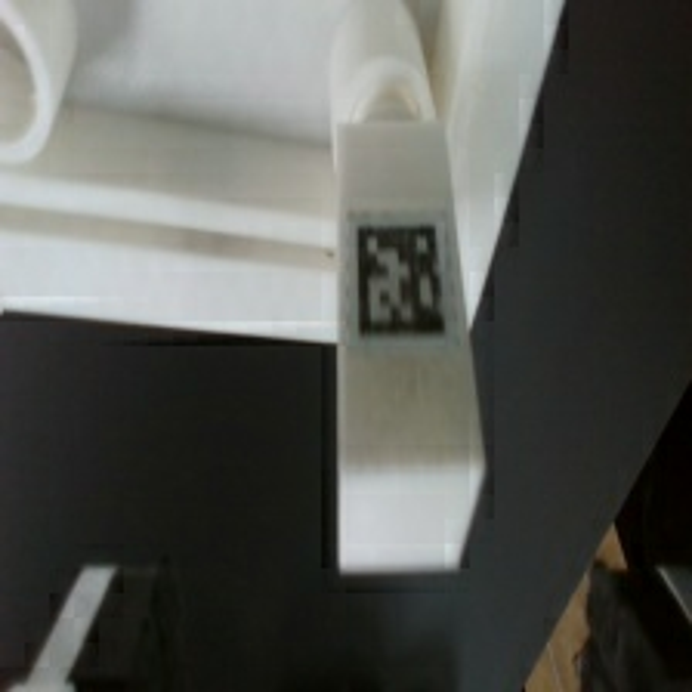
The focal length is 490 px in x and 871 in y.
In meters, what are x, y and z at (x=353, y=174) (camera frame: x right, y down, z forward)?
(0.001, -0.026, 0.134)

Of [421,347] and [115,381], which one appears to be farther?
[115,381]

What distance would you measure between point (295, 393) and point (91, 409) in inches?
3.96

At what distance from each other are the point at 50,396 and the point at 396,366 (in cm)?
20.2

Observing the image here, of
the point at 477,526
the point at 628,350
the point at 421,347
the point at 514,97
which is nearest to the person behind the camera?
the point at 421,347

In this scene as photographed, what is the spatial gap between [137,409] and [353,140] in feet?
0.53

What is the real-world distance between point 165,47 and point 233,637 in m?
0.25

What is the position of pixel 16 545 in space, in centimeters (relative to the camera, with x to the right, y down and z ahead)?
(-19.4, 6.7, 28.4)

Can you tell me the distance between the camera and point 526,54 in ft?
0.51

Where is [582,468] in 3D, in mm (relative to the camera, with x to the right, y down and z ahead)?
(140, 44, 297)

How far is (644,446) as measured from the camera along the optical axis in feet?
0.96

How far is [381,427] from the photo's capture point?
4.12 inches

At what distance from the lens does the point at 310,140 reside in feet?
0.62

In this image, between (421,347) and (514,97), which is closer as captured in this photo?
(421,347)

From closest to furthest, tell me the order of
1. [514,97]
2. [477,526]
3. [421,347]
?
1. [421,347]
2. [514,97]
3. [477,526]

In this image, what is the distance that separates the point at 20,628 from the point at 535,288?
1.114 ft

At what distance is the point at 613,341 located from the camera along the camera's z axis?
0.25m

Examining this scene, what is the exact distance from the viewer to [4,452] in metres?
0.25

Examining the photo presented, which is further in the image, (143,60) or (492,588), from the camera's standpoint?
(492,588)

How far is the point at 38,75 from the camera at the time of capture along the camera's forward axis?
14.4 centimetres

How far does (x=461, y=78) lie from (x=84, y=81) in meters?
0.13

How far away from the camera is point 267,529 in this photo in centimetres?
29.7

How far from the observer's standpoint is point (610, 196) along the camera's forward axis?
0.22 meters
